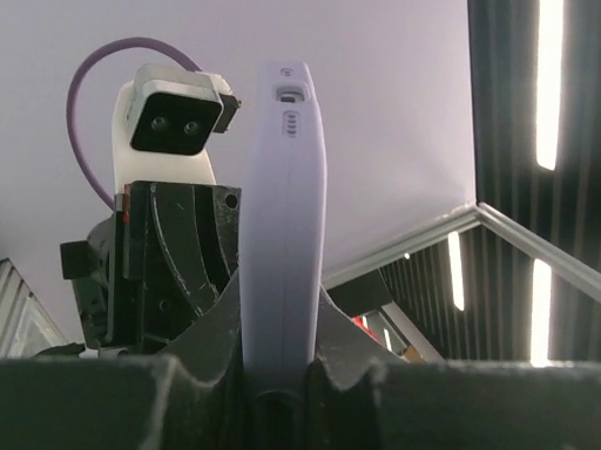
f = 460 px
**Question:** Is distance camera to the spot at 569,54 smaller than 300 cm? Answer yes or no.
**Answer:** Yes.

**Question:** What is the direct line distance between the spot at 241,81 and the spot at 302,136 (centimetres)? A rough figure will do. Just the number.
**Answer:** 73

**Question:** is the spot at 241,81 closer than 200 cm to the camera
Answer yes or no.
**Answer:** Yes.

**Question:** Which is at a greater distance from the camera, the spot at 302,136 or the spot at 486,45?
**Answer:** spot at 486,45

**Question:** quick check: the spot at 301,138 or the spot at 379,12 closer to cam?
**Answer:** spot at 301,138

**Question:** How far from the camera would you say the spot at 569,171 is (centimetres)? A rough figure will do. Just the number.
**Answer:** 237

